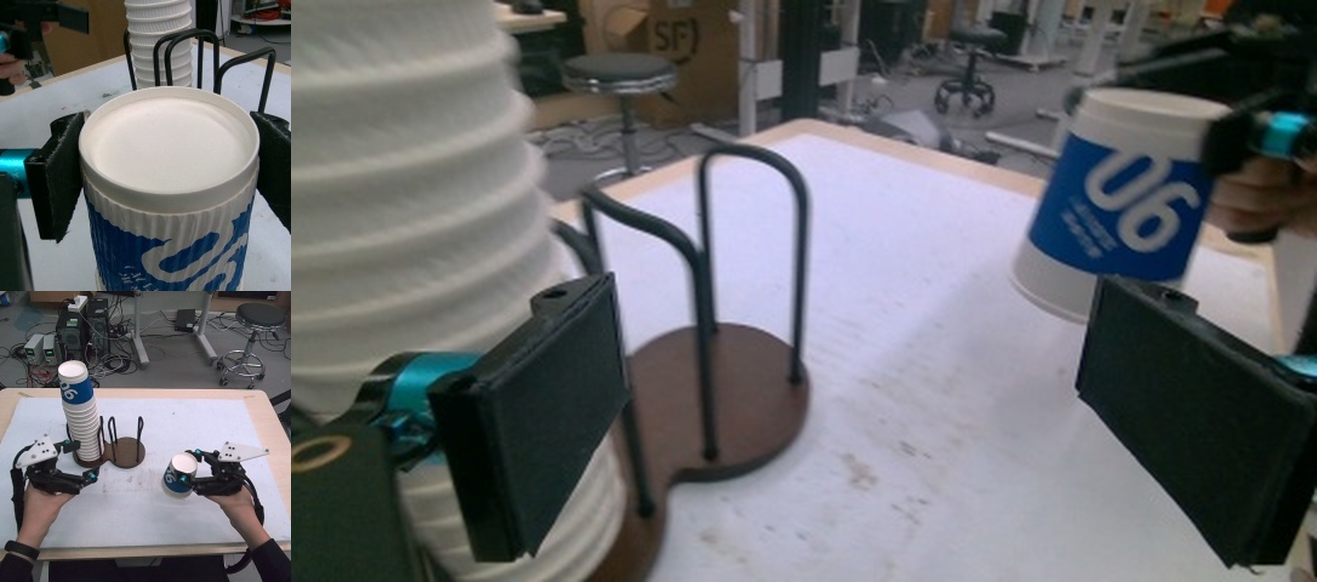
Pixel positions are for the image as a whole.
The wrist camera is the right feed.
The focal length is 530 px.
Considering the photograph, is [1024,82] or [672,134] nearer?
[672,134]

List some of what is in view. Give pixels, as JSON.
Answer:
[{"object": "rack", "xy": [714, 400]}]

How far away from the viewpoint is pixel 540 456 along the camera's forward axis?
72 millimetres

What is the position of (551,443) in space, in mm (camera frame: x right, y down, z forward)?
(-36, 22, 74)

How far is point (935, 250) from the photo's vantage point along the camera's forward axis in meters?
0.443

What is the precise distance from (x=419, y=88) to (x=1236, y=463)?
14.6cm

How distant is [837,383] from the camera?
306 mm

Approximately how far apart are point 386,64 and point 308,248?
38 millimetres

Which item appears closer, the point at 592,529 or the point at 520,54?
the point at 592,529

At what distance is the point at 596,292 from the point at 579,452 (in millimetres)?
26

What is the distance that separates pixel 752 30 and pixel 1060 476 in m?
2.301

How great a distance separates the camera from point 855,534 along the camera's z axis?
23.0 centimetres

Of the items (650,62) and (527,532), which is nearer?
(527,532)

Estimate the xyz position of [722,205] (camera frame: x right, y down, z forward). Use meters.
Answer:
(-0.076, -0.081, 0.494)

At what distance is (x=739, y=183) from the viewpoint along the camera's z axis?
540 millimetres

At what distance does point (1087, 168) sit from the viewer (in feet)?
0.719

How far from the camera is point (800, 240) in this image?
0.243 meters

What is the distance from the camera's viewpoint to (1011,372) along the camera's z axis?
1.057 ft
